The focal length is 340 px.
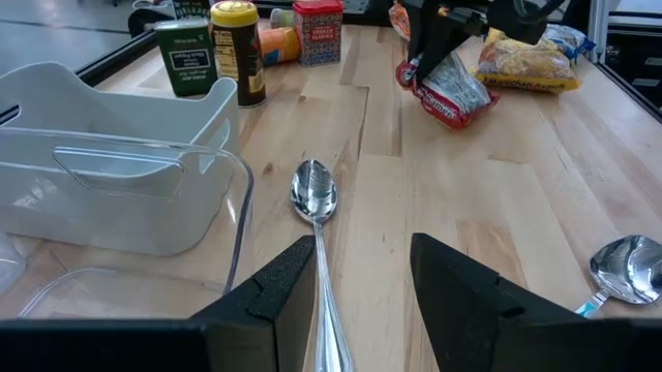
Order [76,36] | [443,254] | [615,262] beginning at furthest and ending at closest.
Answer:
1. [76,36]
2. [615,262]
3. [443,254]

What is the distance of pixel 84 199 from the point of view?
0.214 m

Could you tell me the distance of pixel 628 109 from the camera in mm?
432

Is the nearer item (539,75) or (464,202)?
(464,202)

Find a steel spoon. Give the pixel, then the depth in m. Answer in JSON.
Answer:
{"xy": [313, 194], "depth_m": 0.273}

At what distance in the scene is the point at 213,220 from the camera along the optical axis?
0.888 feet

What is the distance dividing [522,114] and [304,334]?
16.85 inches

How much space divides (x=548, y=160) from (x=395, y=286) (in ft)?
0.765

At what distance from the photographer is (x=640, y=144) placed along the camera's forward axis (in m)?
0.371

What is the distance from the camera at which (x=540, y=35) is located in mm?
297

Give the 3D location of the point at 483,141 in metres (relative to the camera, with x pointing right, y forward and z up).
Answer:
(0.165, 0.367, 0.053)

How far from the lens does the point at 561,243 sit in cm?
26.2

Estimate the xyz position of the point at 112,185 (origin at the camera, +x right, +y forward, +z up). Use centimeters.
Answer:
(-13.4, 20.1, 0.2)

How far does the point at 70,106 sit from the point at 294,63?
0.983 feet

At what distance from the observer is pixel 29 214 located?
23.3 cm

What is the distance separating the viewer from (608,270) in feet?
0.752

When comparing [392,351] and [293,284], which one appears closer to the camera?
[293,284]

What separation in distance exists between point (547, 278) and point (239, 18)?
365mm
